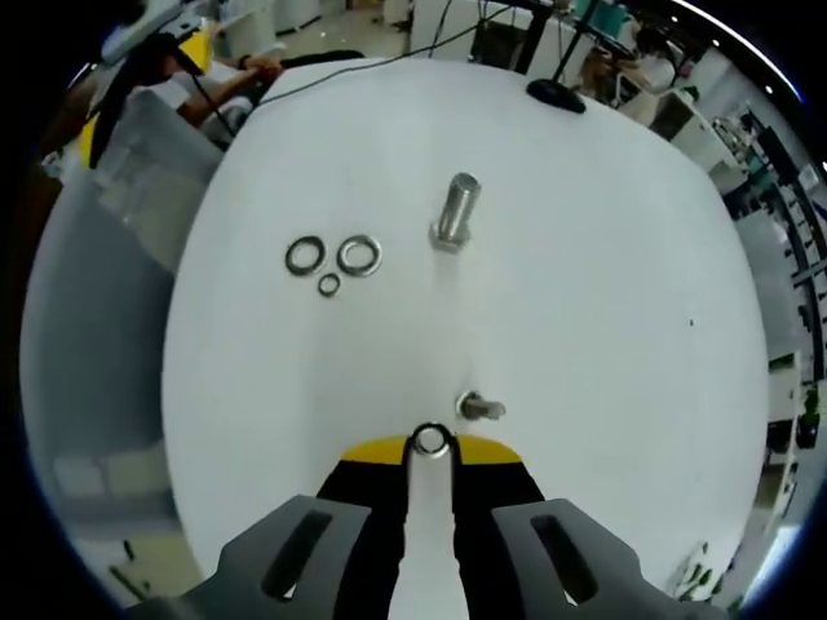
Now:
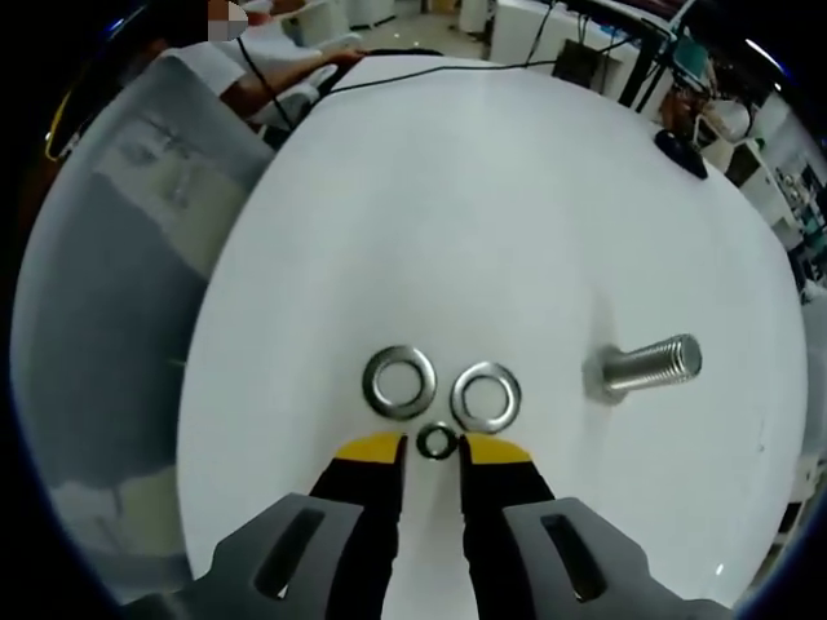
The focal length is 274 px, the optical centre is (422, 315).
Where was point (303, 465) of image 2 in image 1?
[252, 324]
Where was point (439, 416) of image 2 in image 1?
[332, 269]
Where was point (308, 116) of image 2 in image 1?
[242, 128]
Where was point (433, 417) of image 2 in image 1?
[328, 271]
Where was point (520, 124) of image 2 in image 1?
[391, 102]
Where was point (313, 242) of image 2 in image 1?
[255, 197]
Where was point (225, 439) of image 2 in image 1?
[202, 330]
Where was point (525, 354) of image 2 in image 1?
[383, 228]
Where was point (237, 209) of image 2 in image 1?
[200, 196]
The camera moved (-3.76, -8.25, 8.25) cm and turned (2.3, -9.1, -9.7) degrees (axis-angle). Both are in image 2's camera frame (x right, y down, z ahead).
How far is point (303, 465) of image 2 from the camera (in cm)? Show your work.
In image 1: (252, 324)
Lens distortion: too large to triangulate
Depth ≈ 11.6 cm
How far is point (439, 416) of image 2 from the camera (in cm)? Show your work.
In image 1: (332, 269)
Lens distortion: small
Without the rotation = (332, 269) rotated by (-2.3, 9.1, 9.7) degrees = (386, 271)
Parallax in y = 271 - 416 = -145 px
Pixels from centre = 271 - 315 = -44 px
Depth = (focal length * move down - pixels from centre * move ahead) / parallax = (274 * (-8.25) - (-44) * 8.25) / (-145) = (-2260.5 - (-363)) / (-145) = -1897.5 / (-145) = 13.1 cm
